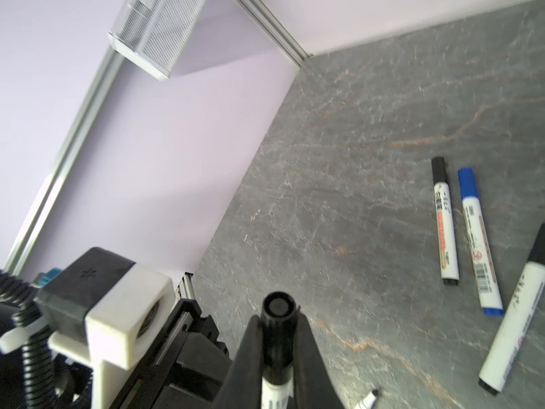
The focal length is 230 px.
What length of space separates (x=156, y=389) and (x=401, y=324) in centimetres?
24.0

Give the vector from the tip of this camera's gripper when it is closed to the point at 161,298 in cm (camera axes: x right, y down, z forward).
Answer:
(-5.5, -0.5, 1.9)

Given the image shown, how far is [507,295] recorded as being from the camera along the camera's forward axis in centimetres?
20.0

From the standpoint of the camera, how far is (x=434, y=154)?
0.29 meters

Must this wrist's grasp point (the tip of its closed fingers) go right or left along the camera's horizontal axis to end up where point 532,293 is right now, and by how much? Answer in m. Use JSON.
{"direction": "right", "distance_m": 0.207}

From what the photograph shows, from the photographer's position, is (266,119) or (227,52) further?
(266,119)

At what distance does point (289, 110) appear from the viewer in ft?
2.00

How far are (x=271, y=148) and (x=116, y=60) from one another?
1.258 ft

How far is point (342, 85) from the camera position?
47.7 centimetres

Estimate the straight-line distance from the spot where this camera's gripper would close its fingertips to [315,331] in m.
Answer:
0.27

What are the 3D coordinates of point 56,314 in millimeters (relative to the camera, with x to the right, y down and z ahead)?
(-91, 43, 100)

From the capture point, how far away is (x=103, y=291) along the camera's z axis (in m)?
0.10

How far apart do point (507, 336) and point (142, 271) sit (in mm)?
272

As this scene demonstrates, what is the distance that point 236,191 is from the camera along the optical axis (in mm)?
684

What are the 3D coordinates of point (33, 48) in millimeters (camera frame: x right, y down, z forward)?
(-465, -284, 444)

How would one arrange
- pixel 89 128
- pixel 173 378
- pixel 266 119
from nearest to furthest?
pixel 173 378 < pixel 89 128 < pixel 266 119

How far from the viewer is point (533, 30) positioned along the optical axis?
247 mm

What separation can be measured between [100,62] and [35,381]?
0.58 m

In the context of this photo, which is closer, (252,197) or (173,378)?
(173,378)

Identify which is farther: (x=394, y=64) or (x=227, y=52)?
(x=227, y=52)

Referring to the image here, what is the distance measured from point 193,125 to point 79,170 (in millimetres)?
281

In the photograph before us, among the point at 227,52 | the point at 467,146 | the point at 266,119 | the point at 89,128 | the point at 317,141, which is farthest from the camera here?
the point at 266,119

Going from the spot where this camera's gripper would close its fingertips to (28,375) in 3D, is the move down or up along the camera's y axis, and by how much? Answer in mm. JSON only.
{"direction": "down", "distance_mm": 30}

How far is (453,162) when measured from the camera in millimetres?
268

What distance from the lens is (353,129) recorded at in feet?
1.34

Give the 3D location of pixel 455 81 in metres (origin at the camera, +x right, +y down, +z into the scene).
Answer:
(0.243, -0.154, 0.296)

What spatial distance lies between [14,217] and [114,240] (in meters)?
0.19
